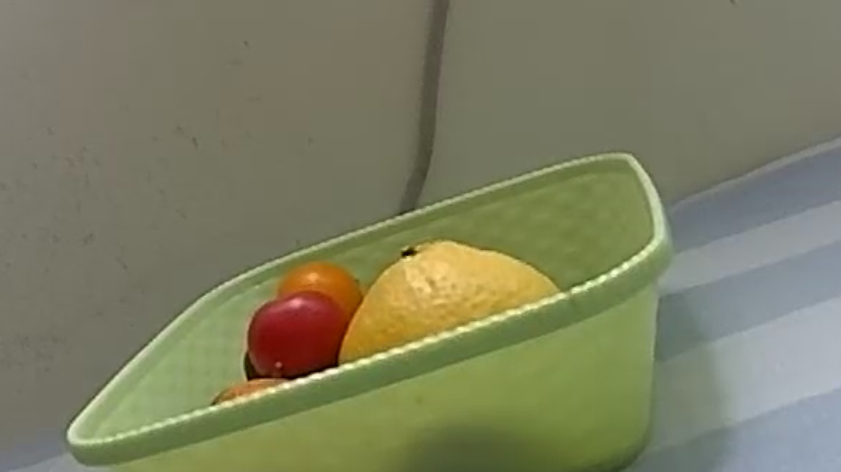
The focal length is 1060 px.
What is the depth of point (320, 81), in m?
0.51
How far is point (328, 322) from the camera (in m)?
0.31
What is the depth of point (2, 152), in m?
0.53
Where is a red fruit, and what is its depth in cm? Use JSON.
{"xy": [295, 331], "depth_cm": 30.6}
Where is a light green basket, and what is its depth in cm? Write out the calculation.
Pixel: (524, 403)
Endpoints: (111, 470), (657, 295)
Span in the image = sqrt((657 - 111)^2 + (470 - 295)^2) = 573 px
True span: about 14.7 cm
Depth = focal length * true span / span in the image = 1060 * 14.7 / 573 = 27.2 cm
